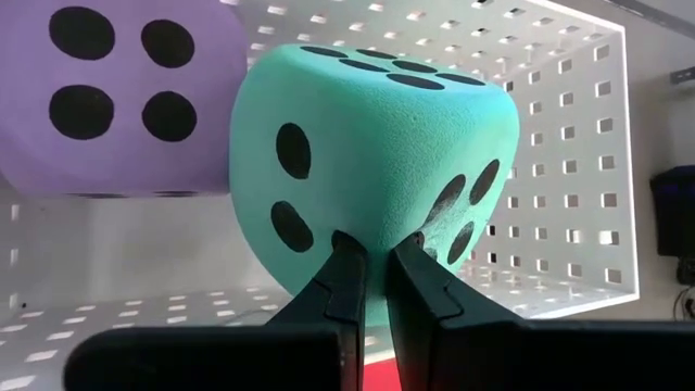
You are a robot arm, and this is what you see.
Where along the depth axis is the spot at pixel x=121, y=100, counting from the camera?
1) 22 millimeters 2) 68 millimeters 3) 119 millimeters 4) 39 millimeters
3) 119 millimeters
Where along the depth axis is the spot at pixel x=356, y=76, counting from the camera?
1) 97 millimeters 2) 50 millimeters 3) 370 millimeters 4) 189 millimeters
1) 97 millimeters
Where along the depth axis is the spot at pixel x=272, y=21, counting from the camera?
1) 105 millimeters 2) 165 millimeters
2) 165 millimeters
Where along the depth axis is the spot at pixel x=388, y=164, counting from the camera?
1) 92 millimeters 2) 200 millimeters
1) 92 millimeters
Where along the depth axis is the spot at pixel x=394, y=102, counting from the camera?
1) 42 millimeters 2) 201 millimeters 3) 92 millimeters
3) 92 millimeters
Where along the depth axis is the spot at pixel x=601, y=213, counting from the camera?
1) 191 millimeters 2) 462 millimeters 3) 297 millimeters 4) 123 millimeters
1) 191 millimeters
